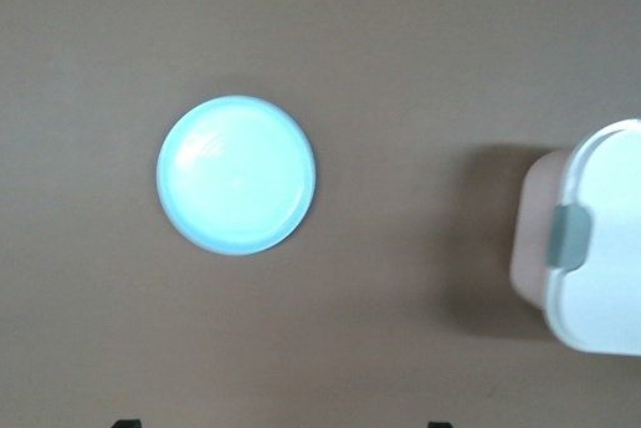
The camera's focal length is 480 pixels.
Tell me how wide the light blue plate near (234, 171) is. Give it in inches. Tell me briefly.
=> Just about 7.2 in.
